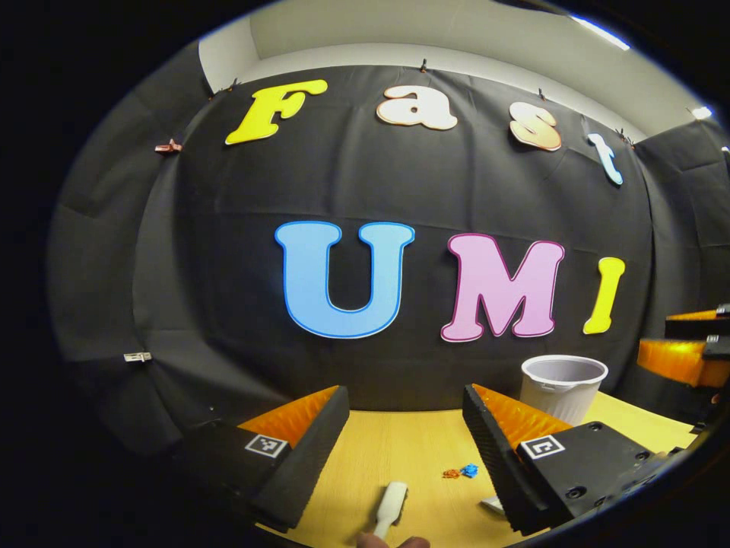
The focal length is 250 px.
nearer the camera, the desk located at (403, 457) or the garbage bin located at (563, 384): garbage bin
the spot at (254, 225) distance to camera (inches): 16
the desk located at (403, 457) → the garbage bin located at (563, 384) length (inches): 13
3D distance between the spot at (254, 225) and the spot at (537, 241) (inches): 22
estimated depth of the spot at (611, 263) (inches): 15
